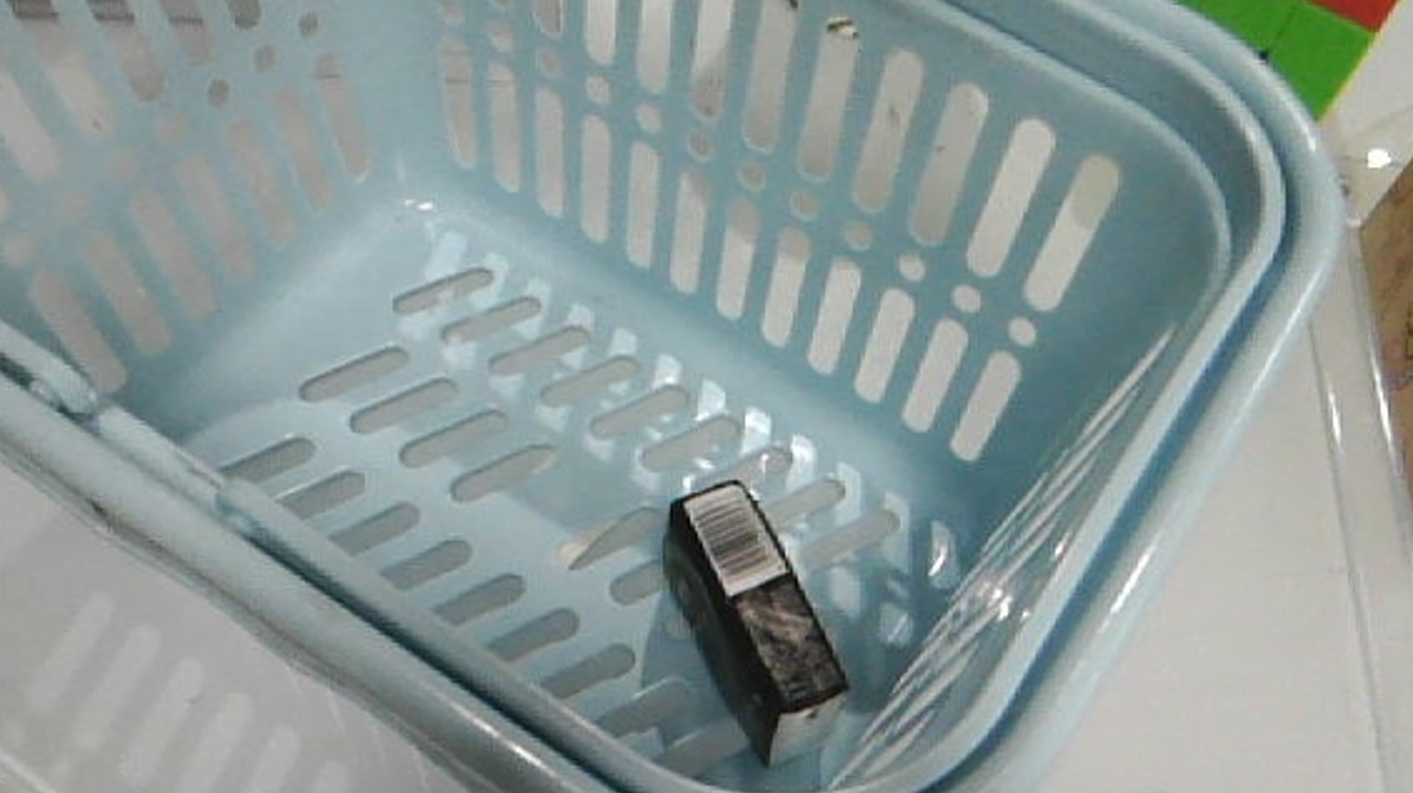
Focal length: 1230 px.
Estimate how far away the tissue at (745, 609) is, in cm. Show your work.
Physical size: about 7.6 cm
Edge pixels: (689, 496), (808, 736)
Size in the image = sqrt((808 - 689)^2 + (736 - 496)^2) = 268 px
Depth = focal length * physical size / size in the image = 1230 * 7.6 / 268 = 34.9 cm
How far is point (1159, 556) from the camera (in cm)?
21.9
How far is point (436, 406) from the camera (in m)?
0.427
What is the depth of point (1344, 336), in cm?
48.3
